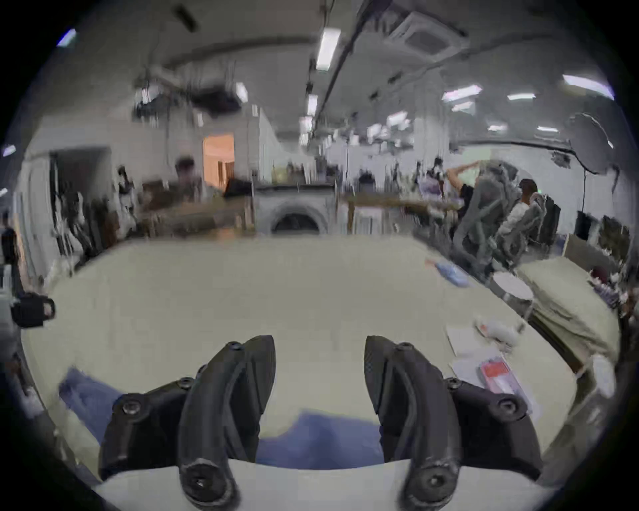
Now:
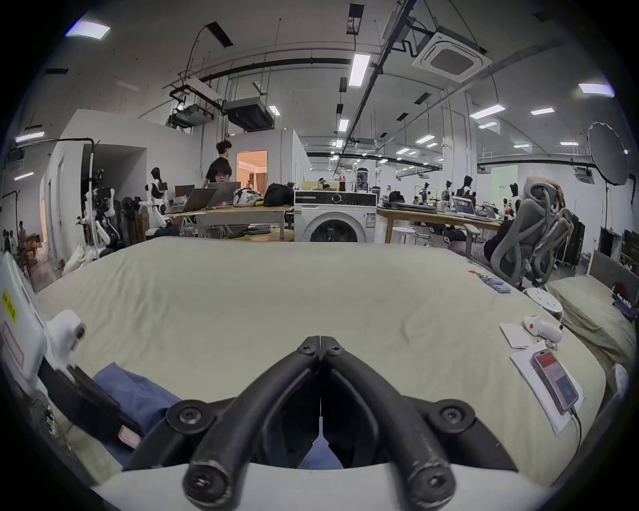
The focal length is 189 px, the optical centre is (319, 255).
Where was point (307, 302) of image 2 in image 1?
[250, 309]
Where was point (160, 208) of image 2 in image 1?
[128, 208]
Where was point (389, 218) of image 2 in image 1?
[350, 206]
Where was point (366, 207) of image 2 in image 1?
[326, 197]
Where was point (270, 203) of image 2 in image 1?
[230, 199]
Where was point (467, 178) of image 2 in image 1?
[438, 159]
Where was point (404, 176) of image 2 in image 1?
[375, 155]
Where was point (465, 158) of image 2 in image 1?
[437, 138]
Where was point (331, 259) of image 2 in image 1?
[283, 257]
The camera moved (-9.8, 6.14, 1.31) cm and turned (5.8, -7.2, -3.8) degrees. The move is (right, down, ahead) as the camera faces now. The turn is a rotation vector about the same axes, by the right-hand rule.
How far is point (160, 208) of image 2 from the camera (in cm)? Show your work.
Same point in image 1: (128, 208)
Lens distortion: too large to triangulate
Depth ≈ 271.6 cm
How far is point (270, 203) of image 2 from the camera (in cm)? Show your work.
Same point in image 1: (230, 199)
Lens distortion: too large to triangulate
Depth ≈ 127.6 cm
